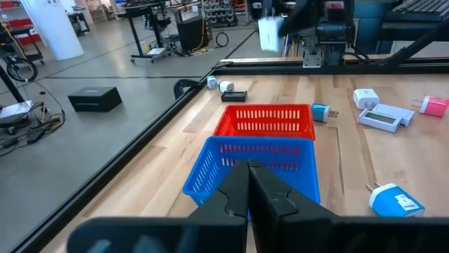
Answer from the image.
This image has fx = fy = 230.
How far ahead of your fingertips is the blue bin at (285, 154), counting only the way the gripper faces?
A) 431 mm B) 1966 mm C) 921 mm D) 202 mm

D

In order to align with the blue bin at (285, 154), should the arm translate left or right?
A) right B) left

A

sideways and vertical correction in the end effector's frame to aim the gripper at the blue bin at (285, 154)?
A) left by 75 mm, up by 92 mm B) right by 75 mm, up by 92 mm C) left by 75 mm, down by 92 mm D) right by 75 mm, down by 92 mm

D

